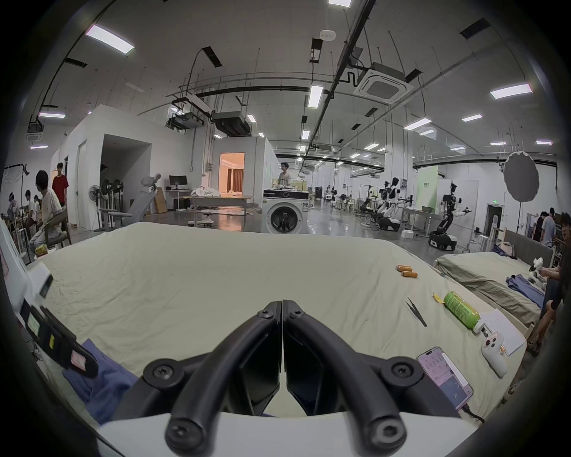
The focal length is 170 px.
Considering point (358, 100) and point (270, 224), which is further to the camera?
point (358, 100)

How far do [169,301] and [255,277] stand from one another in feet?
0.917

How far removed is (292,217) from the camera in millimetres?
2345

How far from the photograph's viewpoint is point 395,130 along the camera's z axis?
5.388 metres

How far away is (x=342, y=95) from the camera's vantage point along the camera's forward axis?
17.501ft

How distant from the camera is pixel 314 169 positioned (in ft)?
25.086

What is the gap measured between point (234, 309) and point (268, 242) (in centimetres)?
54.7

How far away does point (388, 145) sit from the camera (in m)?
5.835

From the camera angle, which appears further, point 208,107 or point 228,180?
point 228,180

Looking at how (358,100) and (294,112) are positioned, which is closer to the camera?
(358,100)

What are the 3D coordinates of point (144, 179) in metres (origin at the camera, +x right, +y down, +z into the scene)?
(-1.641, -0.571, 1.462)

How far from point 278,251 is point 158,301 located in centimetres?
54.2

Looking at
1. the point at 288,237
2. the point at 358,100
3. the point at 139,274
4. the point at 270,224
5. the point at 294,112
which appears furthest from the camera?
the point at 294,112

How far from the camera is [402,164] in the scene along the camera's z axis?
18.438 ft

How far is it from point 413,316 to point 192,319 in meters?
0.560

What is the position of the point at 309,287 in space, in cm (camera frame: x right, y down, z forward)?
(7.3, 17.9, 49.4)

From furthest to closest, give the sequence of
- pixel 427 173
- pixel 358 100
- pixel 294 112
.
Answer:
pixel 294 112, pixel 358 100, pixel 427 173

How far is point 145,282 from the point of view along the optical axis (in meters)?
0.399

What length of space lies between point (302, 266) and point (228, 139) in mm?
7548

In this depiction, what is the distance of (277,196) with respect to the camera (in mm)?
2093

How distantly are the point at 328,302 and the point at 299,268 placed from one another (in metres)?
0.213

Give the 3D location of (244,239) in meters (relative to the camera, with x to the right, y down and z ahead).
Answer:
(-0.227, 0.059, 0.916)

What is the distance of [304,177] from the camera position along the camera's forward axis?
25.377ft
